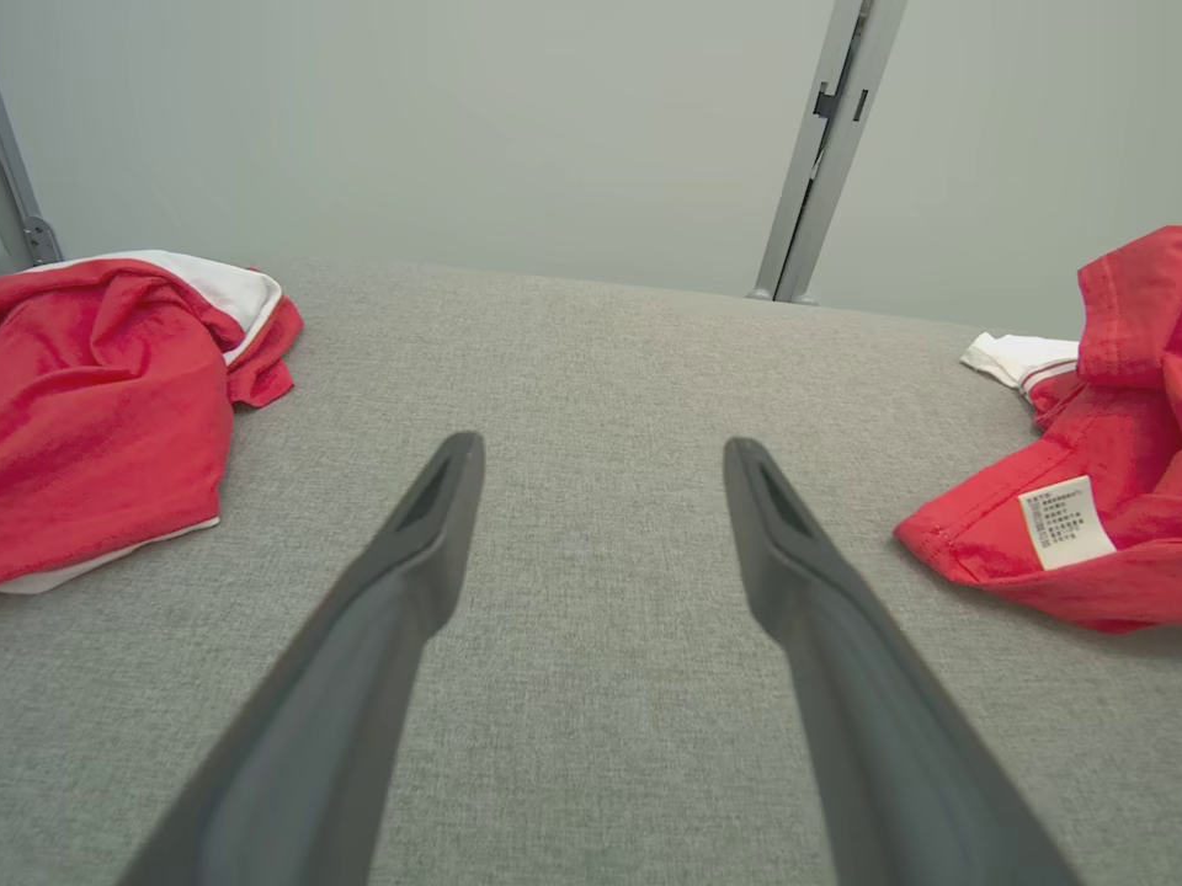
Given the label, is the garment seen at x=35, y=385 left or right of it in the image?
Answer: left
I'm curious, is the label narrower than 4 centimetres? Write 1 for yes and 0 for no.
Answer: 1
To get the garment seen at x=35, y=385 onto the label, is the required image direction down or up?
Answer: down
